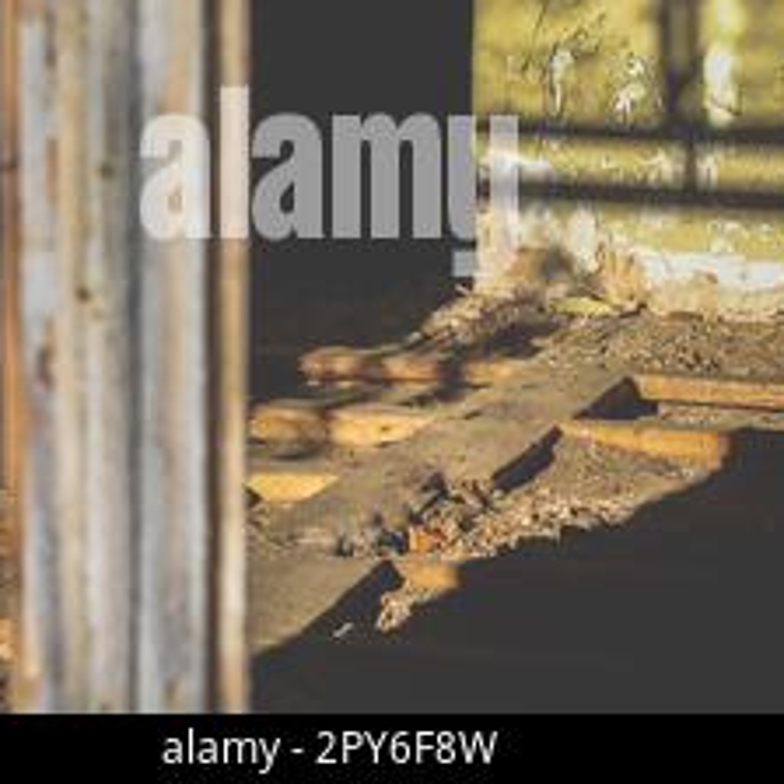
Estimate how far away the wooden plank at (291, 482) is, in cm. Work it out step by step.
Edge pixels: (247, 478), (336, 479)
Actual size ≈ 23.8 cm
Size in pixels = √((336 − 247)² + (479 − 478)²) = 89 px
Focal length ≈ 2590 px
Distance from the camera = focal length × actual size / size in pixels = 2590 × 23.8 / 89 = 692.6 cm
